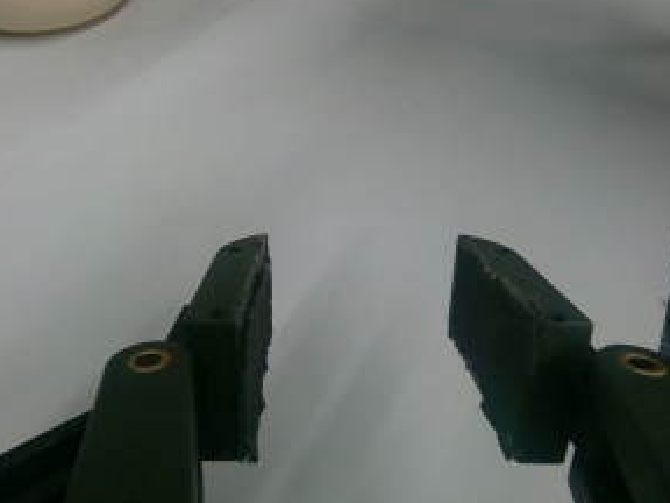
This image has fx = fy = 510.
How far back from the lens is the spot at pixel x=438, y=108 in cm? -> 24.4 centimeters
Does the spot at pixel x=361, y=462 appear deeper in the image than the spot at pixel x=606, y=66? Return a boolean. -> false
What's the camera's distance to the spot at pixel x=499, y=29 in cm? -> 28.7 centimeters
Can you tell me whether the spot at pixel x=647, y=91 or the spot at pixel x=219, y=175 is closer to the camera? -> the spot at pixel x=219, y=175
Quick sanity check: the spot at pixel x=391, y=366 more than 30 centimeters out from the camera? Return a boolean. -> false
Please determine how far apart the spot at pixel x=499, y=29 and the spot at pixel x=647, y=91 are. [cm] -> 8.8 centimeters
